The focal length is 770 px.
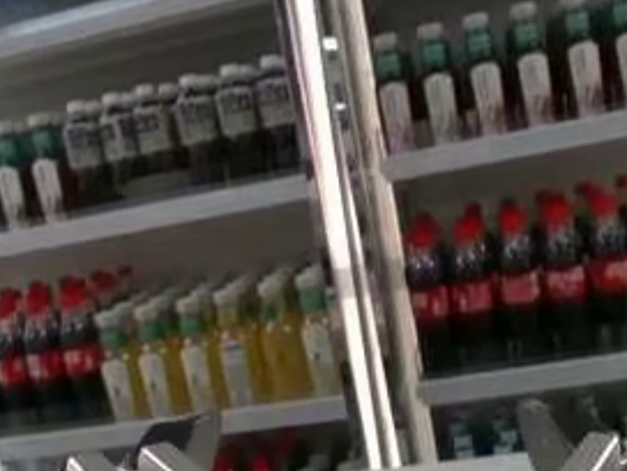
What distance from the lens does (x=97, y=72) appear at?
5.189ft

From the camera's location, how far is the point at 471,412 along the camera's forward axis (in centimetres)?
136.0

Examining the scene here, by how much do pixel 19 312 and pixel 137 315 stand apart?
250mm

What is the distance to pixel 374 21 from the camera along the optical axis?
4.605 feet

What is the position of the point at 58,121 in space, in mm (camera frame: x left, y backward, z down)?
(453, -1395, -203)

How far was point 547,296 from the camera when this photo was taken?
1.15 meters

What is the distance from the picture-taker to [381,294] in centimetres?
117.8

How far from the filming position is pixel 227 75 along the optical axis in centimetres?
129.3

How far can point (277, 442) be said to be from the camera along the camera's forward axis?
1403 mm

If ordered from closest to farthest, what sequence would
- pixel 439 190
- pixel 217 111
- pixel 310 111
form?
pixel 310 111, pixel 217 111, pixel 439 190

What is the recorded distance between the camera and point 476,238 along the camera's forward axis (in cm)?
118.8

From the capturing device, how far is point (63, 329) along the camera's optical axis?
1339 mm

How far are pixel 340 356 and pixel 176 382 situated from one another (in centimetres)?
33.7

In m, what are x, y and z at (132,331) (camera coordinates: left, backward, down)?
(0.312, -1.339, 0.167)

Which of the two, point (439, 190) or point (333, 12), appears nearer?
point (333, 12)

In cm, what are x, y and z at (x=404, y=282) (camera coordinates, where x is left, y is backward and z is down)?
(-14.5, -120.1, 7.5)

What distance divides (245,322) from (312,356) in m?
0.13

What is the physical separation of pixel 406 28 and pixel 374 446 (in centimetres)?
76.5

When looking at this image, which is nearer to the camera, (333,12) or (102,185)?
(333,12)

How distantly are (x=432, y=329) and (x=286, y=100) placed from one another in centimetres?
43.7

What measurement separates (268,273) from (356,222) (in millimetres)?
356

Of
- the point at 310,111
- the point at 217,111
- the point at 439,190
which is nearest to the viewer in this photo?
the point at 310,111

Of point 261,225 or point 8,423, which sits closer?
point 8,423
